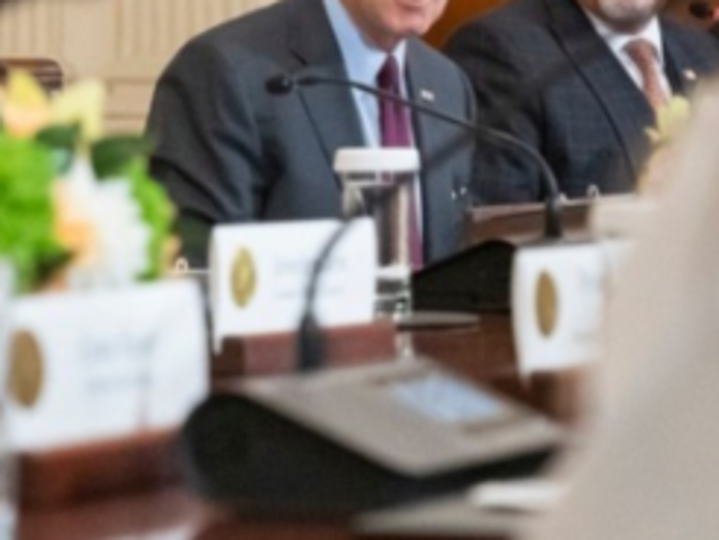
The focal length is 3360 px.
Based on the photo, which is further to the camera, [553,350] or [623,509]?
[553,350]

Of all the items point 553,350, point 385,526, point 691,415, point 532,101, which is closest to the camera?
point 691,415

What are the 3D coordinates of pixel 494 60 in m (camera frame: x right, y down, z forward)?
(0.23, -0.36, 5.75)

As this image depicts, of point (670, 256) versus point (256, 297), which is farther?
point (256, 297)

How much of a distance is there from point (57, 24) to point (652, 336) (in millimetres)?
6718

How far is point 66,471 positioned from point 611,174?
342cm

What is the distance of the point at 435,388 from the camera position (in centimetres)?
231

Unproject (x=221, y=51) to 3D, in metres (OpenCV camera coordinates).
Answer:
(-0.20, -0.31, 4.77)

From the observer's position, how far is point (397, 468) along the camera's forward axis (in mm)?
2093

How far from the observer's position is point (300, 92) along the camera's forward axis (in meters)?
4.78

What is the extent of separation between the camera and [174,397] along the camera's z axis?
232 centimetres

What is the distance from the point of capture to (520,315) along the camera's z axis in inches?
114

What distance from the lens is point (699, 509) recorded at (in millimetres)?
1247

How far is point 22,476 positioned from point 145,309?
0.62 feet

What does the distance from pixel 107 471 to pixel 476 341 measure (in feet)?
3.84

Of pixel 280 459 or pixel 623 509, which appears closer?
pixel 623 509

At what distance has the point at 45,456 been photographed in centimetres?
215

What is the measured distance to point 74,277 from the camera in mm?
2304

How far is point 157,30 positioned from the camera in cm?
785

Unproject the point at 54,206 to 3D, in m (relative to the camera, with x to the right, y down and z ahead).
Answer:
(-0.20, -0.04, 2.25)

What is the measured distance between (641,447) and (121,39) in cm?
668

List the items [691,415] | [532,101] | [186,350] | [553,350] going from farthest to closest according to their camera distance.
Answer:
[532,101]
[553,350]
[186,350]
[691,415]

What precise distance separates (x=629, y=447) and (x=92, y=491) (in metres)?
0.97
